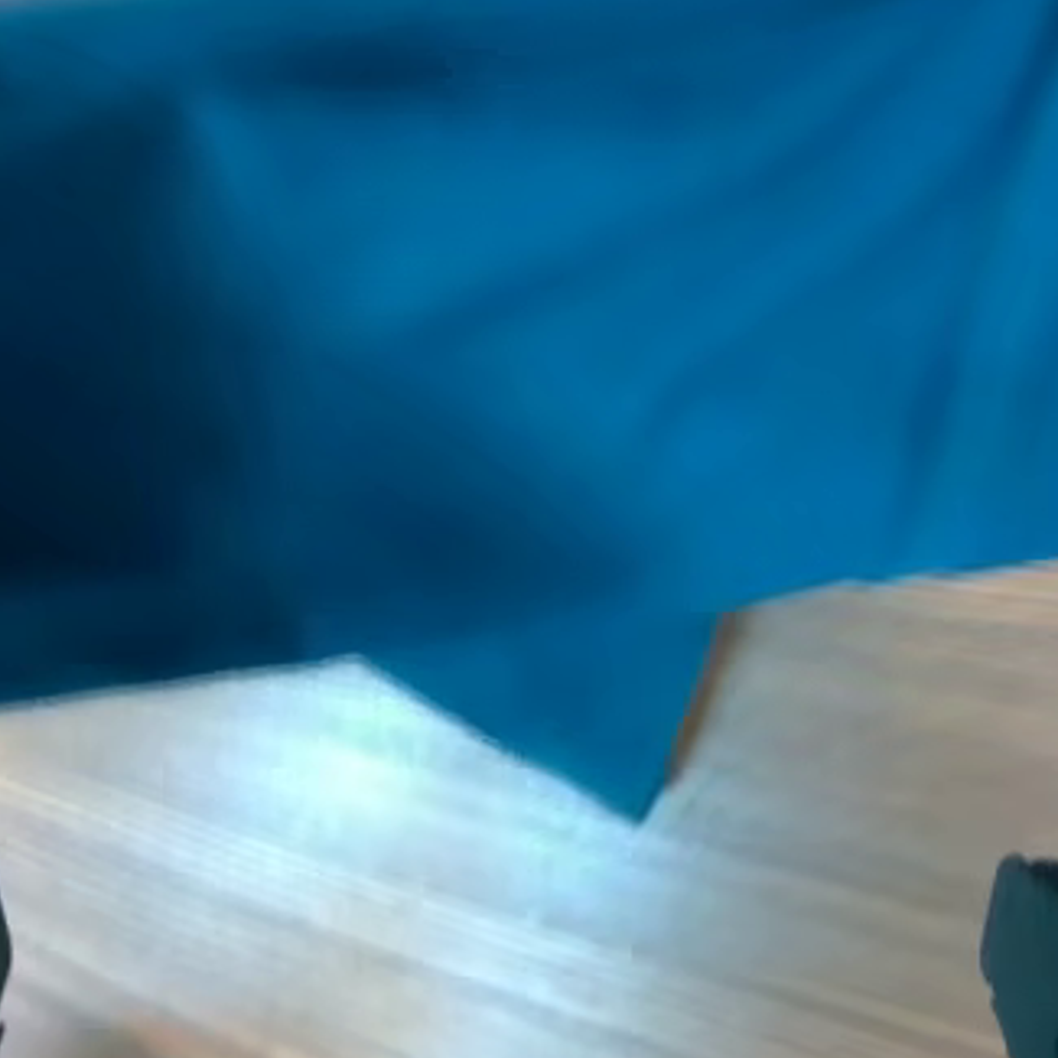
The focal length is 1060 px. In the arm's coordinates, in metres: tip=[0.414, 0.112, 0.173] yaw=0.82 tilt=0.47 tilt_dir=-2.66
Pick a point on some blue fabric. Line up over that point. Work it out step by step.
Blue fabric: at (437, 307)
Going straight down, the gripper lands at: (843, 486)
Error right in the image ~ -0.108 m
Error up in the image ~ 0.036 m
Image right, in the arm's axes = (cos(yaw), sin(yaw)) = (cos(0.82), sin(0.82)) = (0.682, 0.731)
Image up, in the arm's axes = (-sin(yaw), cos(yaw)) = (-0.731, 0.682)
Move = error right * image right + error up * image up = -0.108 * (0.682, 0.731) + 0.036 * (-0.731, 0.682) = (-0.100, -0.054) m
Target = tip + move = (0.414, 0.112) + (-0.100, -0.054) = (0.314, 0.058) m
Length of the move = sqrt((-0.100)**2 + (-0.054)**2) = 0.114 m
Lined up already (within 0.02 m)? 0.114 >= 0.02, so no
